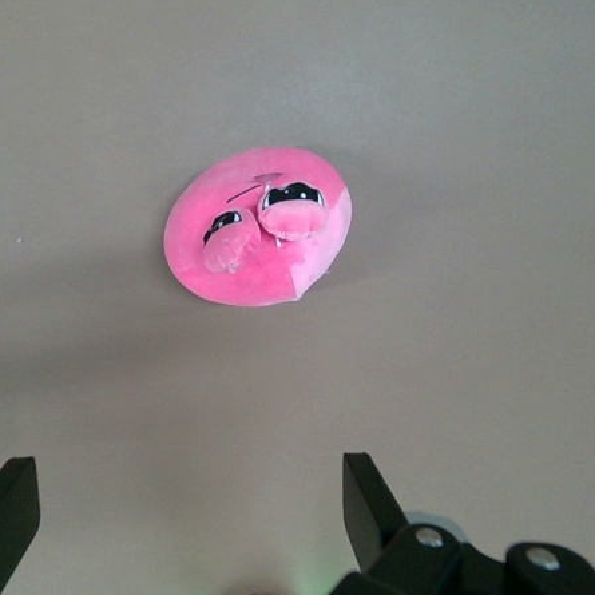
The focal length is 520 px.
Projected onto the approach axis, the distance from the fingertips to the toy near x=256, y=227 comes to 257 mm.
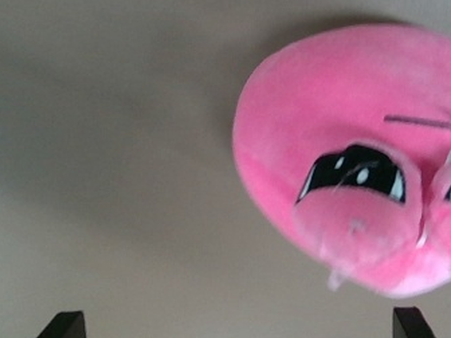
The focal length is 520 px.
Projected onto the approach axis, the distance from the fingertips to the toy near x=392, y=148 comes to 80 mm.
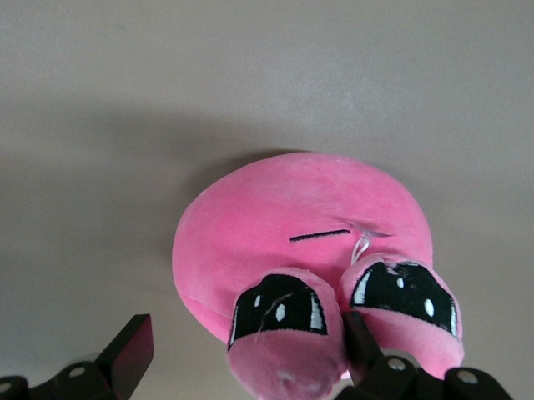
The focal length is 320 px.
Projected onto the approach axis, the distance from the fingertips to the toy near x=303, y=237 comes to 15 mm.
